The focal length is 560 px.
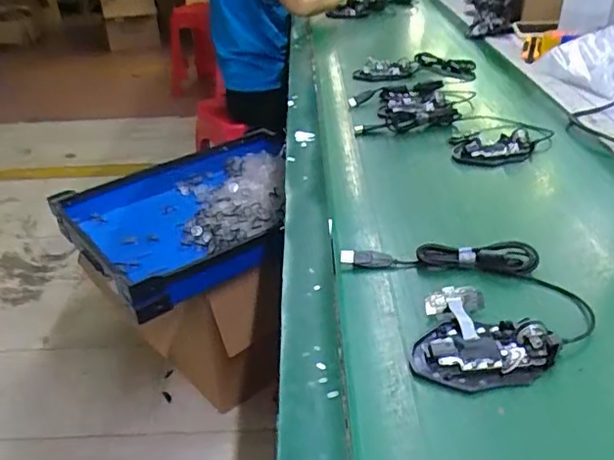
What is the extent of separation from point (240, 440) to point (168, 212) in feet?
1.802

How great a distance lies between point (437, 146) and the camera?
0.795 metres

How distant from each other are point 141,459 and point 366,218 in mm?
875

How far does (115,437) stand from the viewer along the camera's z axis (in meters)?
1.263

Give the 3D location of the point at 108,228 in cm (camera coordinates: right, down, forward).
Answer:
(-44.9, -0.3, 125.5)

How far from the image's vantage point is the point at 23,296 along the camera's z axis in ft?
5.494

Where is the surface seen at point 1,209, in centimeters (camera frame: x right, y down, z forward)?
(-111.4, -7.3, 202.1)

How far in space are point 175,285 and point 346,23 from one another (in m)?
0.816

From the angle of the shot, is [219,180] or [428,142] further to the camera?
[219,180]

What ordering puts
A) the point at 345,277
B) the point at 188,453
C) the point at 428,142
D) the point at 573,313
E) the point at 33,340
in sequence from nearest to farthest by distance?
the point at 573,313
the point at 345,277
the point at 428,142
the point at 188,453
the point at 33,340

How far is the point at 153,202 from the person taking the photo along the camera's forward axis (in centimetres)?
137.1

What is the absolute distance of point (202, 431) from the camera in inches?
49.90

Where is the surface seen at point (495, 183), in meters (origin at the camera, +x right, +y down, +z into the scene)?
(0.241, -0.060, 0.721)

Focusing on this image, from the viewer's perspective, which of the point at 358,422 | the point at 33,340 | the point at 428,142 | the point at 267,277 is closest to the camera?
the point at 358,422

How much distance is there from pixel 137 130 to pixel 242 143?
1.348 metres

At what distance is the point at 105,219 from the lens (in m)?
1.283

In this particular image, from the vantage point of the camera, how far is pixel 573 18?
3.803 ft

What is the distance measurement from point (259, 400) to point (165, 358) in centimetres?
27.0

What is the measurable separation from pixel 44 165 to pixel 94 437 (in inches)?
52.76

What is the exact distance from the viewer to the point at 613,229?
0.728 metres

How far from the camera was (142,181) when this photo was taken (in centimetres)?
138.2

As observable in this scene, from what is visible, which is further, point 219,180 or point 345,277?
point 219,180

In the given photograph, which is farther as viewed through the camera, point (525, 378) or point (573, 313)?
point (573, 313)
